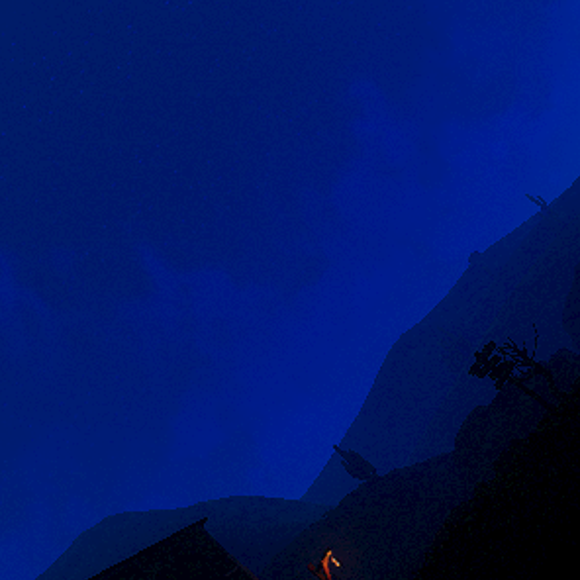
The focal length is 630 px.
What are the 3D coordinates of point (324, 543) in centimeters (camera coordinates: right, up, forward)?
(219, -1568, 3727)

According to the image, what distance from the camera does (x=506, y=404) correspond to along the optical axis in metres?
34.2

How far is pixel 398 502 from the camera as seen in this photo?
3850 centimetres

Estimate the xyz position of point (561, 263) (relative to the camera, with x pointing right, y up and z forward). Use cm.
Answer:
(3011, 288, 6563)

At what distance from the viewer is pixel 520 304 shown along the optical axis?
223 ft

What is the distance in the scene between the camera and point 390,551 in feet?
113

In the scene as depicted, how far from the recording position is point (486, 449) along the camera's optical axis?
3269cm

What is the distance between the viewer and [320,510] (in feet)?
206

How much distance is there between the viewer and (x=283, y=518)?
59.3 m

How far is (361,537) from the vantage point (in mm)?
36363

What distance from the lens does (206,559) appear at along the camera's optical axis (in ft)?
68.5
